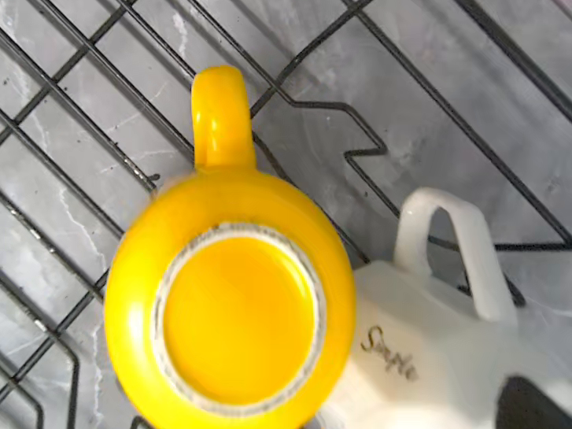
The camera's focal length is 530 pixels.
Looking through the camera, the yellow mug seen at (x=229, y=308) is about 158 millimeters away.
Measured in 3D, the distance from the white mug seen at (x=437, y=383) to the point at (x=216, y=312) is 75 millimeters.
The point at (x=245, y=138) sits 173 millimeters from the camera.
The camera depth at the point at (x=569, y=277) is 338 millimeters.
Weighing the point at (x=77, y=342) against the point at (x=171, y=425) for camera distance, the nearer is the point at (x=171, y=425).
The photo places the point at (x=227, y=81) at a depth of 175 millimeters.
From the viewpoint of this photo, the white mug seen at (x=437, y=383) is 184 millimeters away.
